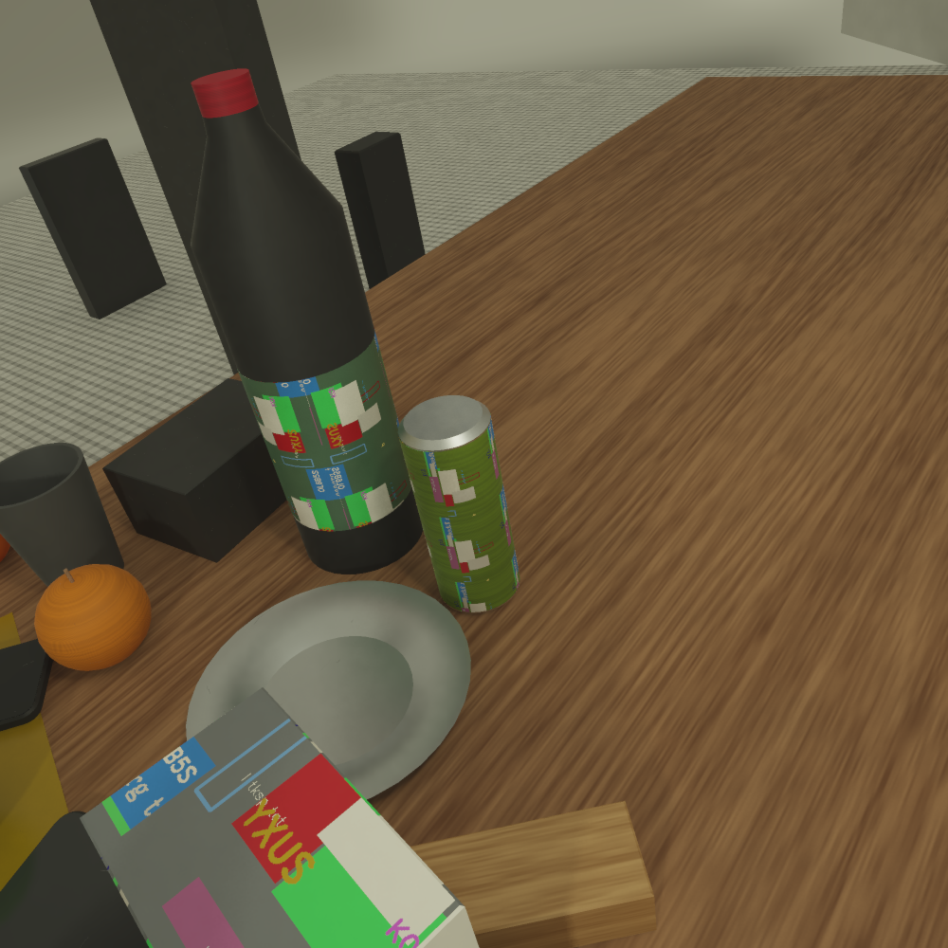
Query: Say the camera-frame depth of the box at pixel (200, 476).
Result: 586 mm
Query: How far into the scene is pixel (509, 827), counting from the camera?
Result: 375 mm
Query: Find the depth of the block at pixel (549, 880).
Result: 353 mm
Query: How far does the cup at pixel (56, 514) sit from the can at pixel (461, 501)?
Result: 282 mm
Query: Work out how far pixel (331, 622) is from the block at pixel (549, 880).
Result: 228 mm
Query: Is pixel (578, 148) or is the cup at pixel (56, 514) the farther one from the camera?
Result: pixel (578, 148)
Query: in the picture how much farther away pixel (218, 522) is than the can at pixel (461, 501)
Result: 134 mm
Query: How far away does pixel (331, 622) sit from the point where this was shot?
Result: 529 mm
